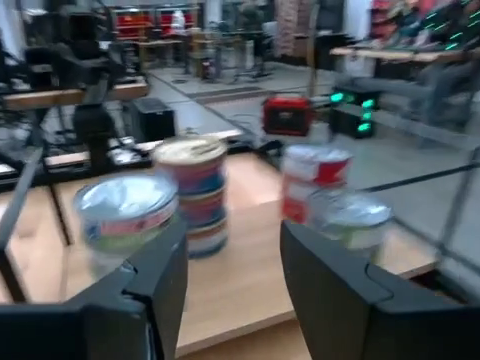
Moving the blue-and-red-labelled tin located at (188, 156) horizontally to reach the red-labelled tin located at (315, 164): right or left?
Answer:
Right.
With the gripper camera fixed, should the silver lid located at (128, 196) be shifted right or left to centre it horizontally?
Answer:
Right.
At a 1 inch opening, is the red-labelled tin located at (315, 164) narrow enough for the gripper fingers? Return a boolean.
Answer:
False
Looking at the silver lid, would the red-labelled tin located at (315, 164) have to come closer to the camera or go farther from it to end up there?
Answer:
Closer.
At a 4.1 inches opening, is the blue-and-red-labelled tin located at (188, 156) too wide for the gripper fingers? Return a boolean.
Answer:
False
